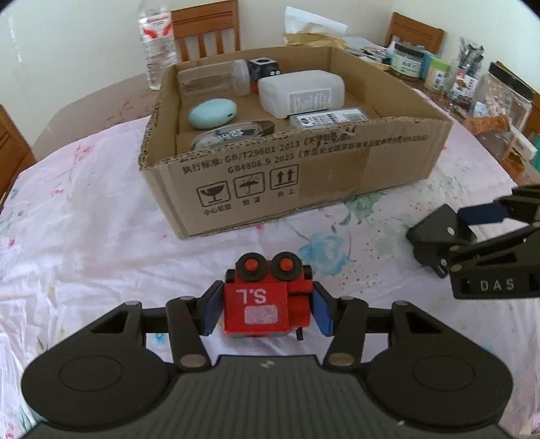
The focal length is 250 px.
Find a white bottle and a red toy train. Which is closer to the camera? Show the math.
White bottle: at (156, 34), depth: about 30.3 cm
Red toy train: at (267, 294), depth: about 13.2 cm
Compare the depths: 13.2 < 30.3
Closer: red toy train
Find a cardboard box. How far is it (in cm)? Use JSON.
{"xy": [235, 185], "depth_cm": 16.0}
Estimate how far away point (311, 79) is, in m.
0.243
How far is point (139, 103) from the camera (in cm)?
36.1
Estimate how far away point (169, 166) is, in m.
0.132
